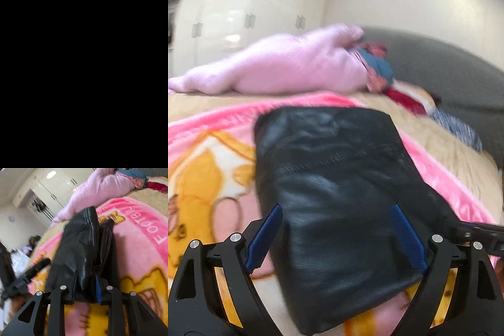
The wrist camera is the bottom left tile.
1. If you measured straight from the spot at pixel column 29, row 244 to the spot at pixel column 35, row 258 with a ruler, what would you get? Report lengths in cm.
Looks like 183.5 centimeters.
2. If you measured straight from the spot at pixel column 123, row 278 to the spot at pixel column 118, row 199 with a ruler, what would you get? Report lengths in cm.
Looks like 53.5 centimeters.
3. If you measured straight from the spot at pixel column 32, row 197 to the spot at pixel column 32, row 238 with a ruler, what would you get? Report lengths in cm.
Looks like 184.3 centimeters.
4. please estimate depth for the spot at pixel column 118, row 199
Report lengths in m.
It's roughly 0.437 meters from the lens.
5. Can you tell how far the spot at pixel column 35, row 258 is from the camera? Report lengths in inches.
That's 31.6 inches.
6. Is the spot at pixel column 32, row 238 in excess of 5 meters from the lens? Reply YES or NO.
NO.
